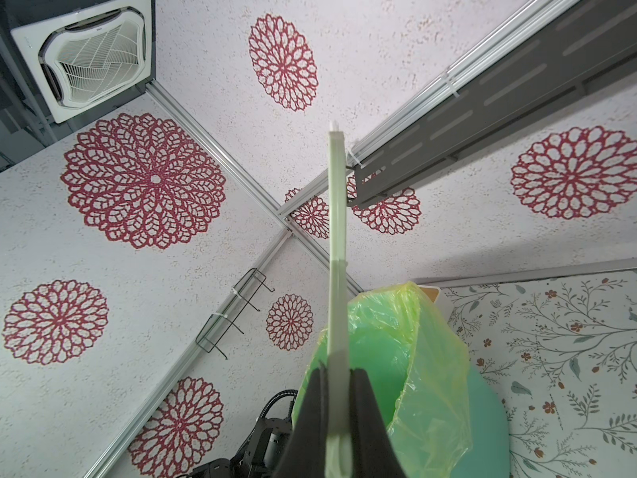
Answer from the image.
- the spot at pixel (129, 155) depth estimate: 31 in
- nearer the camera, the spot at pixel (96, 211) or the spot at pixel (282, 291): the spot at pixel (96, 211)
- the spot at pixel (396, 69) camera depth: 17 in
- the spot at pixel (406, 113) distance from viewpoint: 18 in
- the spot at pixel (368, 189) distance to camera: 21 in
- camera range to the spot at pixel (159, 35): 28 in
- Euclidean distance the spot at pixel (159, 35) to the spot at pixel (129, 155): 12 in
